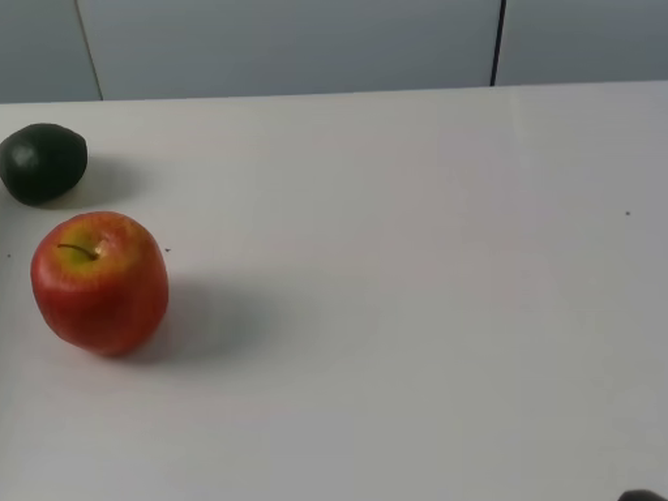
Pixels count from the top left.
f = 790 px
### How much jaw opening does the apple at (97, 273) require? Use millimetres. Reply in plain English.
In reality, the apple at (97, 273) is 75 millimetres wide.

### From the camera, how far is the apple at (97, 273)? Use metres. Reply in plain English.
The range from the camera to the apple at (97, 273) is 0.443 metres.

